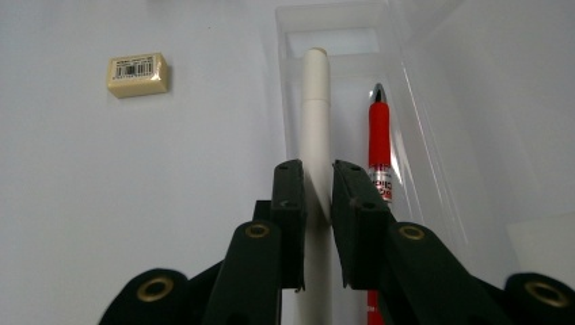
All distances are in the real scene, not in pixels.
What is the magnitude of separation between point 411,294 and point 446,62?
0.187 m

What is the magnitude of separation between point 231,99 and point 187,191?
63mm

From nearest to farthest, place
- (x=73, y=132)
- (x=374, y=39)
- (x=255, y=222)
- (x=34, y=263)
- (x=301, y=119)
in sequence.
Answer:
(x=255, y=222)
(x=301, y=119)
(x=34, y=263)
(x=73, y=132)
(x=374, y=39)

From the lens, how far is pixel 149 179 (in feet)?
0.545

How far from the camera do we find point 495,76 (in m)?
0.188

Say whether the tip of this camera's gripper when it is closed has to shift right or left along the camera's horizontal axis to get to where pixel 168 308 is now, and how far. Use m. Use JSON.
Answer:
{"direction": "left", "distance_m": 0.029}

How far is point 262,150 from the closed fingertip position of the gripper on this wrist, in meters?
0.065

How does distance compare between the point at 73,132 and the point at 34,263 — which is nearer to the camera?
the point at 34,263

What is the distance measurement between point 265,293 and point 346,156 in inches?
5.05

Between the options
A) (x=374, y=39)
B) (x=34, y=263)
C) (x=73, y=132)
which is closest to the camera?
(x=34, y=263)

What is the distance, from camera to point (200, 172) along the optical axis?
16.7cm

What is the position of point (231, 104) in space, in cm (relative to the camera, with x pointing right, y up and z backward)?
(-3.5, 3.6, -18.4)

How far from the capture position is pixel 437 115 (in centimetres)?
17.8

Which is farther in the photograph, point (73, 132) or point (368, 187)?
point (73, 132)

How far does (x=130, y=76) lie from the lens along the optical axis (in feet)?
0.582

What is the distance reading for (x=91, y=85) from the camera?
0.626 feet

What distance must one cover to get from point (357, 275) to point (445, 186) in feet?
0.383

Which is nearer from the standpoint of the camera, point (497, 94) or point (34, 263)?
point (34, 263)

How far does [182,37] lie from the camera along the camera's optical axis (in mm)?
205

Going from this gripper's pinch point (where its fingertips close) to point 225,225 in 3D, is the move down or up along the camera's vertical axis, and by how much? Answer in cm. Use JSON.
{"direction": "down", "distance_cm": 2.7}

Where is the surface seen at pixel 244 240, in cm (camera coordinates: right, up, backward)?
(-0.9, -1.7, -6.3)

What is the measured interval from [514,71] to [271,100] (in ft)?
0.521

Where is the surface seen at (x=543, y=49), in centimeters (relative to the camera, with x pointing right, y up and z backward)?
(17.1, 7.6, -19.6)

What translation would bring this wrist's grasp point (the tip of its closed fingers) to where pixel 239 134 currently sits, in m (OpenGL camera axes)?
(-0.037, 0.023, -0.063)

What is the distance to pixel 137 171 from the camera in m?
0.168

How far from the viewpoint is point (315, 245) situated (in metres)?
0.093

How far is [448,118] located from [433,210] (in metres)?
0.060
